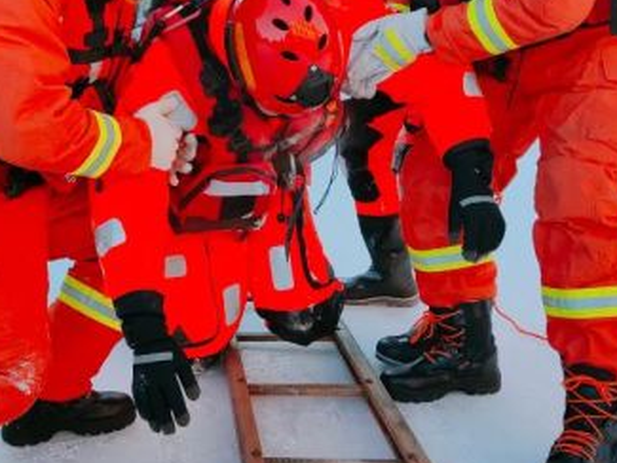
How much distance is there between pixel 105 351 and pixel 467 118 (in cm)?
149

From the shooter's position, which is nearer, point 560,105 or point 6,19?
point 6,19

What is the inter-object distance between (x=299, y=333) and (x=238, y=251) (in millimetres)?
436

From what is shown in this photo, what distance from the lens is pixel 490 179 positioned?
2826mm

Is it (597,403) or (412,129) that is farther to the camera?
(412,129)

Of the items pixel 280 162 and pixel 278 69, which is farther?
pixel 280 162

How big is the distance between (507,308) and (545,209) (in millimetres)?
1645

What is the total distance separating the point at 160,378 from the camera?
2.16 meters

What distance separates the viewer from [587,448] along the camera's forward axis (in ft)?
7.95

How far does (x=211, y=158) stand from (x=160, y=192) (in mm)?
311

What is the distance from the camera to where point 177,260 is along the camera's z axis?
2580 mm

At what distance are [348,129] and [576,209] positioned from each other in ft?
5.26

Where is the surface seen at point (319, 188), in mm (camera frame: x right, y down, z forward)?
(93, -381, 6871)

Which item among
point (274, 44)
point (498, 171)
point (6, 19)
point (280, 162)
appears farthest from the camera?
point (498, 171)

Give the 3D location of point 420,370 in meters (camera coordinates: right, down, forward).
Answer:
(0.42, 0.52, 3.09)

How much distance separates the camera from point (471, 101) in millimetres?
2758

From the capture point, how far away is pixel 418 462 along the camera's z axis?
8.09 feet

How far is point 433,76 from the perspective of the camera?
274cm

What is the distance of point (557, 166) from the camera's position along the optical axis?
250 cm

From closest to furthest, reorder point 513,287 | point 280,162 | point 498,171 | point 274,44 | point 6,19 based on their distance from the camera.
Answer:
point 6,19 < point 274,44 < point 280,162 < point 498,171 < point 513,287

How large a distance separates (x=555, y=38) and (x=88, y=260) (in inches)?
70.1

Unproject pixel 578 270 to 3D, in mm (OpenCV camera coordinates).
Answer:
(799, 109, 2453)

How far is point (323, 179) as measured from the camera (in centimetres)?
743
